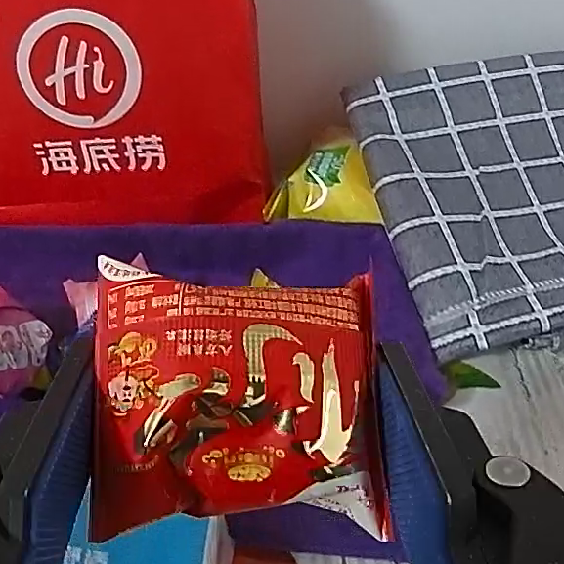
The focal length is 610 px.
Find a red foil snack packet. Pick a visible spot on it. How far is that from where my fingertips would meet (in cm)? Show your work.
Where the fingertips would meet: at (242, 366), depth: about 12.9 cm
Red foil snack packet: at (234, 398), depth: about 9.5 cm
Ahead = object depth - fingertip depth = 9.5 - 12.9 = -3.4 cm
Right of the fingertips: about -0.2 cm
Down from the fingertips: about -0.4 cm
Distance = sqrt(ahead^2 + right^2 + down^2) = sqrt((-3.4)^2 + (-0.2)^2 + (-0.4)^2) = 3.4 cm
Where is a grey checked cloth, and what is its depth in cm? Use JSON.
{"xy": [554, 195], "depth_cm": 39.2}
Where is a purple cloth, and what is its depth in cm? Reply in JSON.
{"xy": [27, 261], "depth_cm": 43.1}
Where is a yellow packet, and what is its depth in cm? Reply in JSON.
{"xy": [331, 186], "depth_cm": 42.4}
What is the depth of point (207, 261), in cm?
41.6
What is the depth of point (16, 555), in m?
0.063
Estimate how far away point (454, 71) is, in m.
0.441
